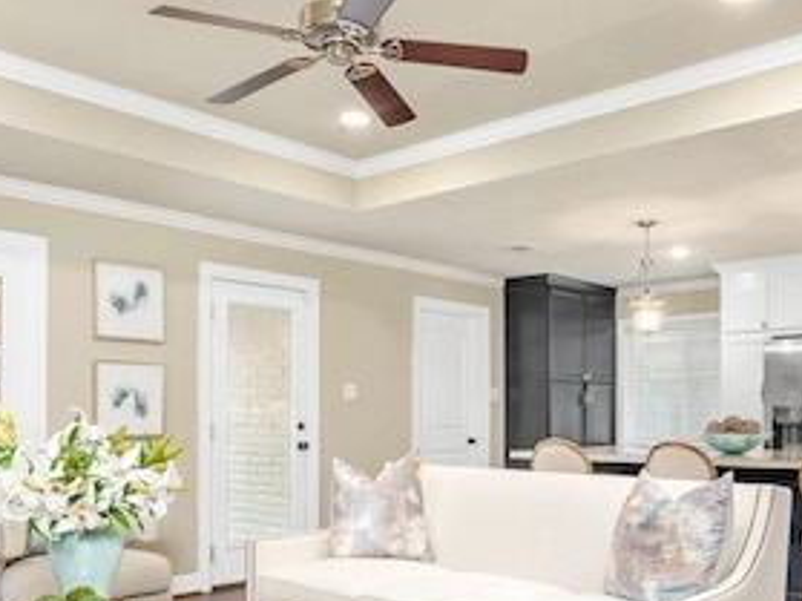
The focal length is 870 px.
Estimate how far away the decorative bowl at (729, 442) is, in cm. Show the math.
Edges: (705, 443), (762, 443)
Real size ≈ 31.4 cm
Size in pixels = 762 - 705 = 57 px
Distance = focal length · real size / size in pixels = 870 · 31.4 / 57 = 479.3 cm
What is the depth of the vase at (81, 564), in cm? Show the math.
Edges: (46, 548), (125, 548)
Real size ≈ 24.0 cm
Size in pixels = 125 - 46 = 79 px
Distance = focal length · real size / size in pixels = 870 · 24.0 / 79 = 264.3 cm
